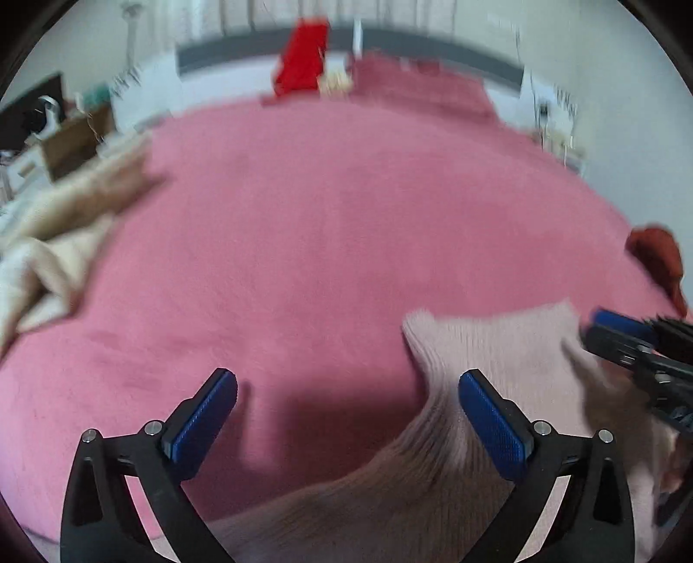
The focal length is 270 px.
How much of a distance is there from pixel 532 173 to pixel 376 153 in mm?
288

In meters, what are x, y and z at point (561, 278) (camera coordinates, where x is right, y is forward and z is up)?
(0.169, 0.162, 0.012)

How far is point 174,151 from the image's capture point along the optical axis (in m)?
0.340

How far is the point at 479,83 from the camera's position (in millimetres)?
842

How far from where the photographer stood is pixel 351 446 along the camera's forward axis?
90 millimetres

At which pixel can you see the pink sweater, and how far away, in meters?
(497,347), 0.121 meters

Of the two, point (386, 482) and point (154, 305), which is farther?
point (154, 305)

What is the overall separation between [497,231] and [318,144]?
24.8cm

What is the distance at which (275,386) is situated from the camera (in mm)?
104

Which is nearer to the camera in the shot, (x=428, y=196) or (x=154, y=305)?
(x=154, y=305)

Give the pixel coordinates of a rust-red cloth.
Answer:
[658, 256]

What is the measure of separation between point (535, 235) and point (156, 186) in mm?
409

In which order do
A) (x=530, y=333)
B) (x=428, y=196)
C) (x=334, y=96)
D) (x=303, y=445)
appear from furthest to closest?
(x=334, y=96) → (x=428, y=196) → (x=530, y=333) → (x=303, y=445)

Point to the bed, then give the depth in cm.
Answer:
(325, 238), 17.1 cm

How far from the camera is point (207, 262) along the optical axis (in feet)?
0.500

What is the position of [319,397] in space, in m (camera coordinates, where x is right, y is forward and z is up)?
(-0.011, 0.102, -0.042)

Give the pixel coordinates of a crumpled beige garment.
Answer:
(56, 243)

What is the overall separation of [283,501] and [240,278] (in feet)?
0.379

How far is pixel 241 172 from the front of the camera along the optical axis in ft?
0.819

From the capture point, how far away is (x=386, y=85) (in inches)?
32.89

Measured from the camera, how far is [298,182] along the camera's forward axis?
228 mm
